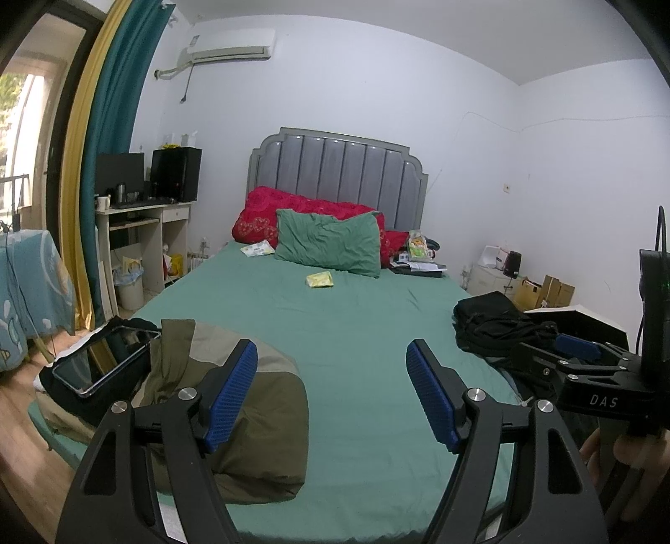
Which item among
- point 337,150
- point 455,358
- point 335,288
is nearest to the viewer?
point 455,358

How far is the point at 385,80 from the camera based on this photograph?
171.0cm

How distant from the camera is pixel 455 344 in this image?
2.547 feet

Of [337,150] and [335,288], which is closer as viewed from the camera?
[335,288]

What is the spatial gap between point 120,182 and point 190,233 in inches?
32.33

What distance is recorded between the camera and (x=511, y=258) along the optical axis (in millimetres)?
2019

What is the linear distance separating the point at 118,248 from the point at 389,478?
6.324ft

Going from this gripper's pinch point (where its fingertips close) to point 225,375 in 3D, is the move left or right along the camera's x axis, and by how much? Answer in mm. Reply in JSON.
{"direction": "left", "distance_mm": 45}

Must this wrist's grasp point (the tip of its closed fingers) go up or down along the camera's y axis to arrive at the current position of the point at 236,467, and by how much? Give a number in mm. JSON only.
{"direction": "down", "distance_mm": 219}

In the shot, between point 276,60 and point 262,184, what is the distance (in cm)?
115.0

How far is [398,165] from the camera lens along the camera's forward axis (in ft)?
6.240

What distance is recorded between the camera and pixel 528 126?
1.768 meters

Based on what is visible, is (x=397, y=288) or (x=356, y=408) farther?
(x=397, y=288)

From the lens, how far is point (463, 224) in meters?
2.184

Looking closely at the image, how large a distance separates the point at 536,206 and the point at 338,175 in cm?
189.1

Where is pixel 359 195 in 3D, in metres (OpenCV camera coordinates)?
(0.218, -0.618, 1.968)

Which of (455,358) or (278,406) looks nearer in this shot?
(278,406)

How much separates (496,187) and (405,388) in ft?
7.848

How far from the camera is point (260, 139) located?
1.794 metres

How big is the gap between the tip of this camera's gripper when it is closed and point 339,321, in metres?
0.726

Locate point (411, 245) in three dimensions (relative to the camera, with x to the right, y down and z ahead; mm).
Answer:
(517, -184, 1630)

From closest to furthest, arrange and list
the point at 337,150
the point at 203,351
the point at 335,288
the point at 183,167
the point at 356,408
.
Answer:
the point at 203,351
the point at 356,408
the point at 335,288
the point at 183,167
the point at 337,150

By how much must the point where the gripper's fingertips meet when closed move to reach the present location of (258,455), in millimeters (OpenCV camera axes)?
(-96, 203, 135)

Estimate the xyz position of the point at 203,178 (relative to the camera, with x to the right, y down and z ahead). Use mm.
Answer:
(-1055, -782, 1836)

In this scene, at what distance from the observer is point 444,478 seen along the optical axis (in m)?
0.312

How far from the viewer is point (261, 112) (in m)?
1.725

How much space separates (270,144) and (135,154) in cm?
105.8
